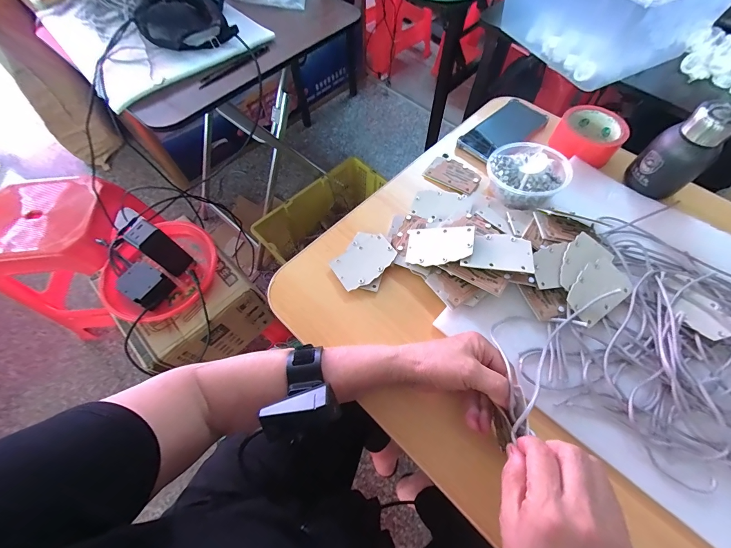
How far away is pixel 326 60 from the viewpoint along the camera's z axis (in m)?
1.530

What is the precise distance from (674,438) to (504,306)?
0.203 m

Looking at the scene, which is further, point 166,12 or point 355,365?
point 166,12

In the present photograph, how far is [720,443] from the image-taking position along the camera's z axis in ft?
1.032

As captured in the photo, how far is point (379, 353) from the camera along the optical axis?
327mm

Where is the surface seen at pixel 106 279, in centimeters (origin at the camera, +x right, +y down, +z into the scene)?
(-55.6, 1.2, 68.2)

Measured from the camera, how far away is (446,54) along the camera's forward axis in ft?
2.751

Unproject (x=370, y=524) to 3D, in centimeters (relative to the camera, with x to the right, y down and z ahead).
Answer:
(0.7, 36.0, 45.8)

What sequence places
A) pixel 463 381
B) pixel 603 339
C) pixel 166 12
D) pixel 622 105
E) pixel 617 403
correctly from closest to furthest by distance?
pixel 463 381, pixel 617 403, pixel 603 339, pixel 166 12, pixel 622 105

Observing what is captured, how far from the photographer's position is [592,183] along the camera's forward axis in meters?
0.487

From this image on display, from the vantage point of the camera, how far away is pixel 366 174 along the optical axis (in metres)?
1.195

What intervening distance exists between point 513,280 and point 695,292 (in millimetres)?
222

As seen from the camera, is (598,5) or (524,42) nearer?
(598,5)

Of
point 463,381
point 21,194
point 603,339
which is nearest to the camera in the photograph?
point 463,381

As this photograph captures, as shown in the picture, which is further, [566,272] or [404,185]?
[404,185]

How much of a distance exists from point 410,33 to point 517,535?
215.8cm

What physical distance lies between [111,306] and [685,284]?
93.9cm

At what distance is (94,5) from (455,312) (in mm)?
1117

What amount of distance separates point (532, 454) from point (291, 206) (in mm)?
1004

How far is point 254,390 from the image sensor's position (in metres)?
0.318

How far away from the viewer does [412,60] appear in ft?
5.680

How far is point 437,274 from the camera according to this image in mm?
410

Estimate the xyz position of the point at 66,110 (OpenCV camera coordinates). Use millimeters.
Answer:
(-1287, -702, 1366)
